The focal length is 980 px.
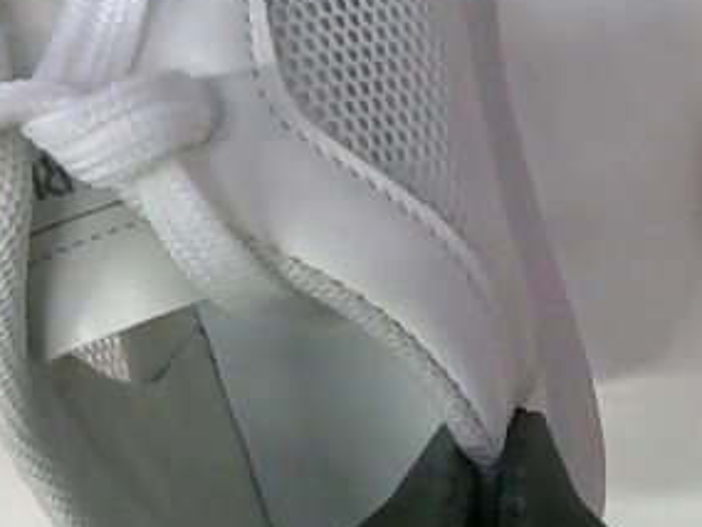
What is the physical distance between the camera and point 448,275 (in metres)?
0.129

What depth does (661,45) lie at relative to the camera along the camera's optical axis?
0.738 ft

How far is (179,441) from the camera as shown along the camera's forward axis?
0.522 ft

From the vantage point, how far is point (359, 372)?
159 millimetres

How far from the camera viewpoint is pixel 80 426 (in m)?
0.144

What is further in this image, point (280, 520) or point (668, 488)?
point (668, 488)

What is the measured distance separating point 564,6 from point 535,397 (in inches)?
4.73

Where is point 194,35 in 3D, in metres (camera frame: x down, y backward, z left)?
(-0.028, -0.126, 0.019)

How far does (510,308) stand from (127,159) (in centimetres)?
5.7

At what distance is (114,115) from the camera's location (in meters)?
0.115

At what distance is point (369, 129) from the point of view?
0.426 ft

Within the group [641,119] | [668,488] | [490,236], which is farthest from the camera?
[668,488]

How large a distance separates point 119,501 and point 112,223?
0.141 ft

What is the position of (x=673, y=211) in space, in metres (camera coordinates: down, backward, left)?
(-0.013, -0.234, -0.080)

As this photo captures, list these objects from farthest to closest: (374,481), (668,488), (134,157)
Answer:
(668,488) > (374,481) > (134,157)

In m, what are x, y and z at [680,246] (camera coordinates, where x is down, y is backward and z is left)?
(-0.005, -0.235, -0.082)

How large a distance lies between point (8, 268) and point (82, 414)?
0.028m

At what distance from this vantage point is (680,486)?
0.252m

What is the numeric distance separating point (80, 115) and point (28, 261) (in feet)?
0.082

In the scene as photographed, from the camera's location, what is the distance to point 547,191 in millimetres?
245

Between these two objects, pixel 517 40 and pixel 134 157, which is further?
pixel 517 40

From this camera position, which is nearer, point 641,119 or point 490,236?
point 490,236

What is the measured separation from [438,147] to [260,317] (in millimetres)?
33
